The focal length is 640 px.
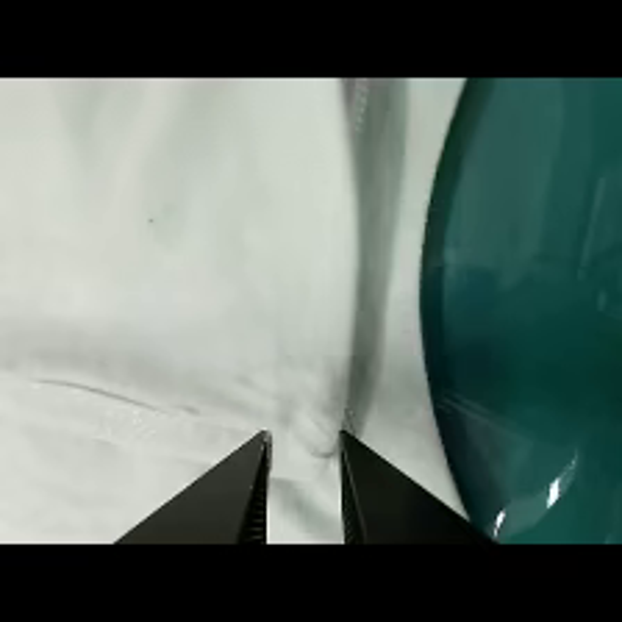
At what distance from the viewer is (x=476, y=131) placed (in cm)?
16.5

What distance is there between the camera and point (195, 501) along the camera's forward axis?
0.123 metres

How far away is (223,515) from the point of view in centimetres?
11.8

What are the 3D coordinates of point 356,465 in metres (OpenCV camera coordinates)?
(0.019, 0.026, 0.140)

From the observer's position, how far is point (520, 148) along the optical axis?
6.40 inches

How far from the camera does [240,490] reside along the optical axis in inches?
5.06

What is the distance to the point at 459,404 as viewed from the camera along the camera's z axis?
189 mm

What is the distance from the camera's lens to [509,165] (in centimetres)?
16.5

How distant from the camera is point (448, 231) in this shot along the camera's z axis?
0.175m

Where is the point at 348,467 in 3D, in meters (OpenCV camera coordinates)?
(0.018, 0.028, 0.144)

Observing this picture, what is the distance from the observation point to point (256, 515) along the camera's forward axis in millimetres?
144
